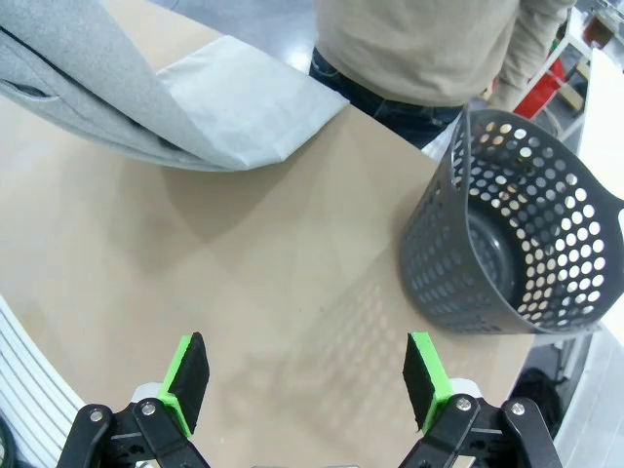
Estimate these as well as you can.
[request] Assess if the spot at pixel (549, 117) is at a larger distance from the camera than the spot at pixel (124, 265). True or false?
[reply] true
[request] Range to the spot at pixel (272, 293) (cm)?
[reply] Maybe 43.2cm.
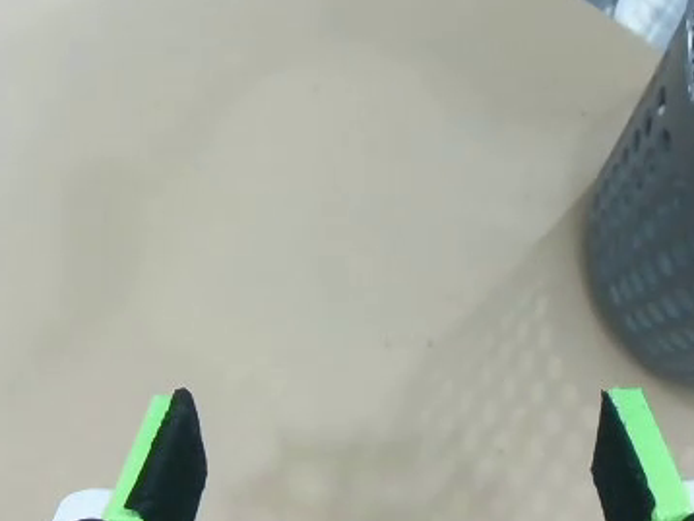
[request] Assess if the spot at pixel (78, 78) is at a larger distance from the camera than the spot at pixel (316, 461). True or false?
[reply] true
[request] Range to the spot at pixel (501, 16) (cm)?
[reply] Maybe 50.5cm.
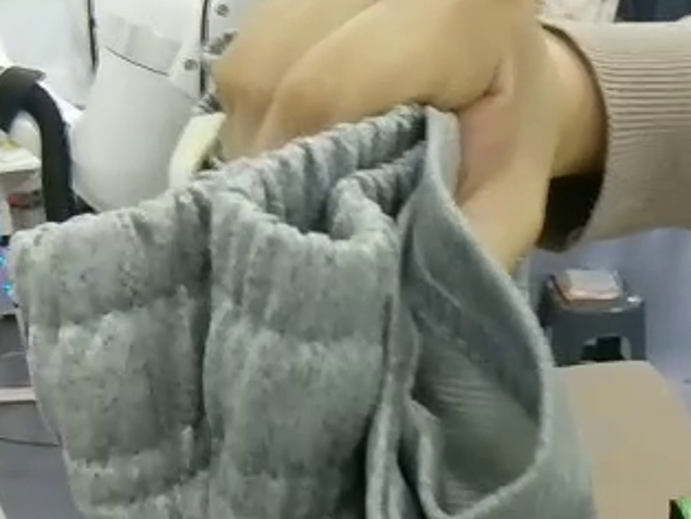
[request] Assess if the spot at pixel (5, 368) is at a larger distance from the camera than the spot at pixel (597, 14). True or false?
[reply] false
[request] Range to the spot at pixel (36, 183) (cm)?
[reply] Maybe 240.6cm.
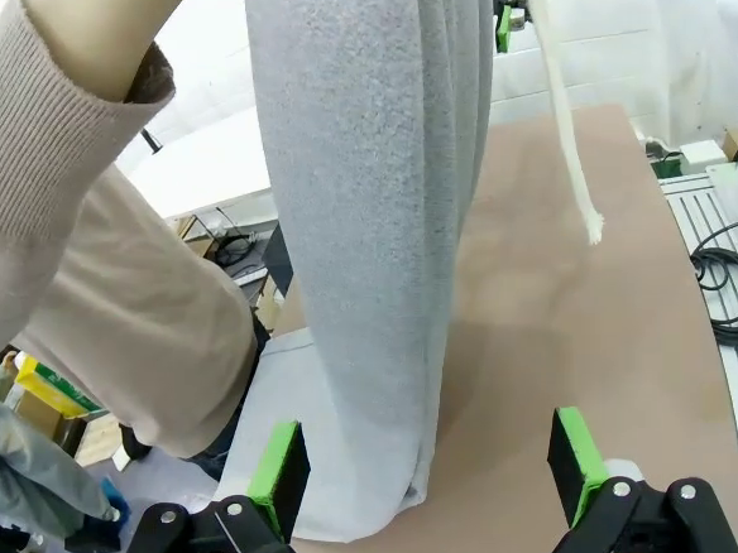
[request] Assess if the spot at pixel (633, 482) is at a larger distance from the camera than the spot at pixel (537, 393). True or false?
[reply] false
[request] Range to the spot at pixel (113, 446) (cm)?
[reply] Maybe 196.9cm.
